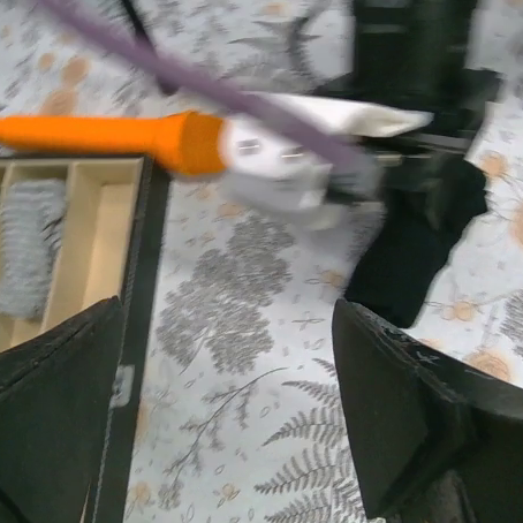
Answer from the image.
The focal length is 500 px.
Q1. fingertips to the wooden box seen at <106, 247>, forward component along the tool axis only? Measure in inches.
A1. Around 7.2 inches forward.

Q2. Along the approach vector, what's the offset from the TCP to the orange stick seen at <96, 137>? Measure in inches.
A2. Looks like 9.7 inches.

